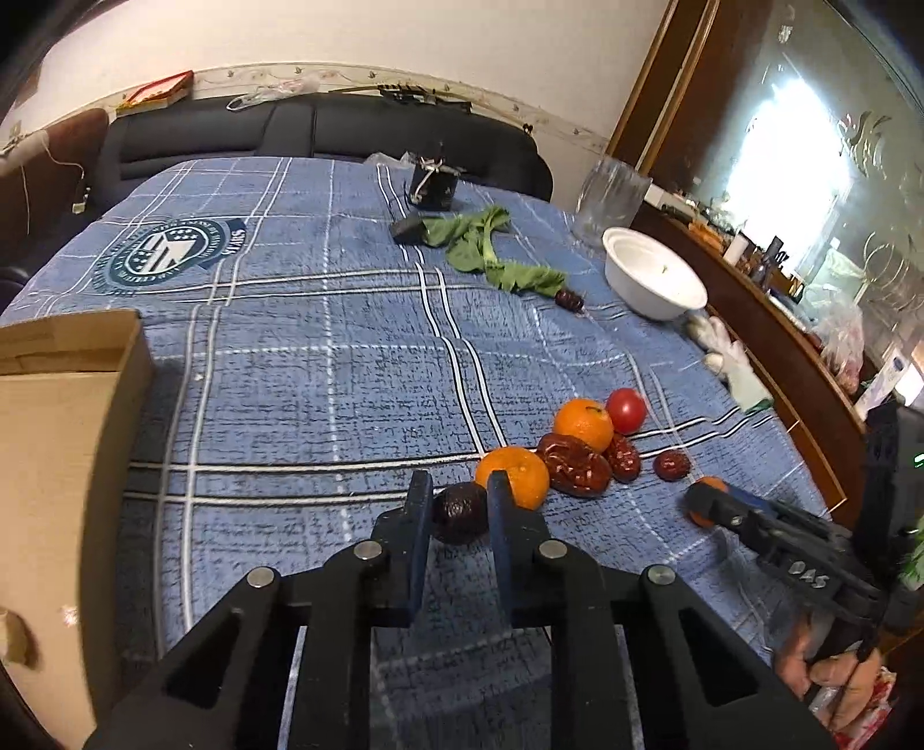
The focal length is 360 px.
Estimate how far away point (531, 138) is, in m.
1.083
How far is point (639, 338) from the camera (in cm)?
31.1
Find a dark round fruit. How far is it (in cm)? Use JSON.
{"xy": [671, 464], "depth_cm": 19.6}
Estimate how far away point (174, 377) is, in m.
0.146
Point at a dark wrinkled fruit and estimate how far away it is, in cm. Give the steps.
Pixel: (578, 472)
Edge pixels: (560, 491), (584, 442)
Apparent size = √((584 - 560)² + (491 - 442)²) = 55 px
Physical size ≈ 2.7 cm
Distance from the camera = focal length × physical size / apparent size = 360 × 2.7 / 55 = 17.7 cm
